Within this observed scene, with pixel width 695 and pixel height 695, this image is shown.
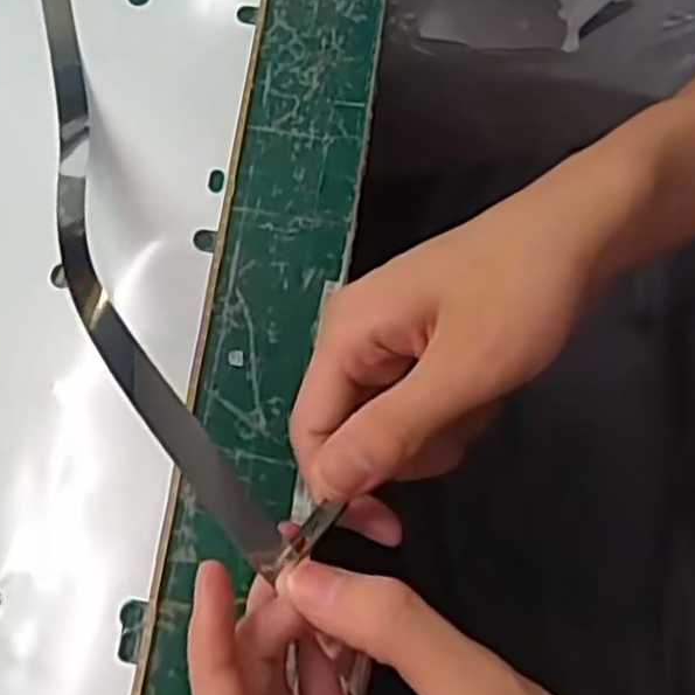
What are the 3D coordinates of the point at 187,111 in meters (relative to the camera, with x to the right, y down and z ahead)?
(-0.068, -0.100, 0.337)

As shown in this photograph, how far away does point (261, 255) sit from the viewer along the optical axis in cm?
33.8

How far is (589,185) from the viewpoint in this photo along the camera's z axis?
0.297 meters

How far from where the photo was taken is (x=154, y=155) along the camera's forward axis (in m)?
0.331

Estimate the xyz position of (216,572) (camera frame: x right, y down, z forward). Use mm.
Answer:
(-41, 63, 264)

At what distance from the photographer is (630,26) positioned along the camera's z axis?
79.1 cm

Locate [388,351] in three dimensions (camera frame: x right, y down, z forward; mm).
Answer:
(12, -1, 293)

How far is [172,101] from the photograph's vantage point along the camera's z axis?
33.6cm

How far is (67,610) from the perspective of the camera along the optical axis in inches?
12.26

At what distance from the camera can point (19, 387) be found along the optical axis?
31.3cm

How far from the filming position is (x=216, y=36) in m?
0.343

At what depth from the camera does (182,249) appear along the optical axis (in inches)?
12.95
